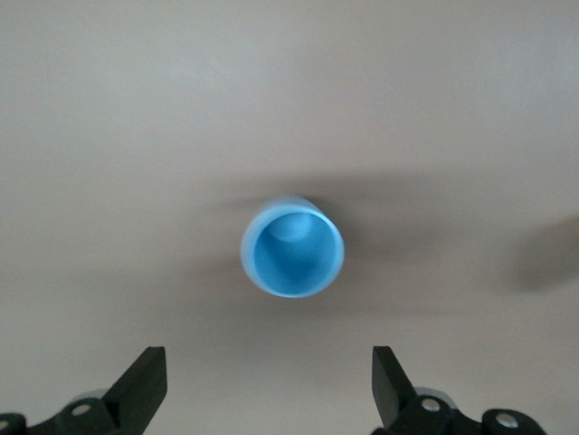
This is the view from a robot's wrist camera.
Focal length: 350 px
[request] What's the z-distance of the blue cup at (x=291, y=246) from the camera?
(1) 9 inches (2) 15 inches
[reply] 2
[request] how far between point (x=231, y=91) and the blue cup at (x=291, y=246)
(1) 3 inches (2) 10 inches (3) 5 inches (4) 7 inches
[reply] 4
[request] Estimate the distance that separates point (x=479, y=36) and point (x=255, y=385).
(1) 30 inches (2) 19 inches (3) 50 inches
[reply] 2
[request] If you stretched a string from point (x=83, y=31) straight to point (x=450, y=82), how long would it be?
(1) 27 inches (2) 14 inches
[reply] 2
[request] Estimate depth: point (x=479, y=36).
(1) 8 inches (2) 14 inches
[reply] 2
